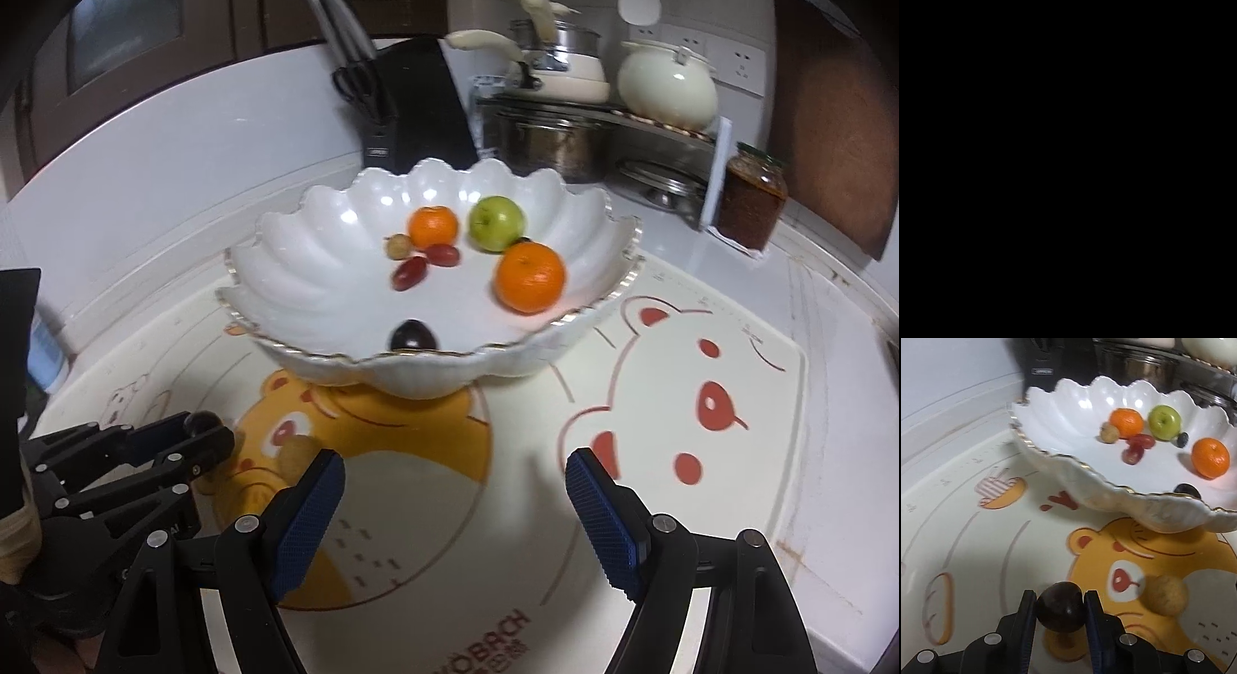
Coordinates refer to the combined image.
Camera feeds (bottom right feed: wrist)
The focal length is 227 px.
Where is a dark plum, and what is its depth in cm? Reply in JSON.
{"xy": [1061, 610], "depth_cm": 10.8}
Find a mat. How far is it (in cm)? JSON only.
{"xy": [915, 547], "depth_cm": 17.3}
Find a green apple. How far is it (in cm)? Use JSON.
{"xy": [1164, 421], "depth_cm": 23.5}
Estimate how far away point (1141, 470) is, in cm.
21.7
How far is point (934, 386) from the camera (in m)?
0.256
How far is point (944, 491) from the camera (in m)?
0.219
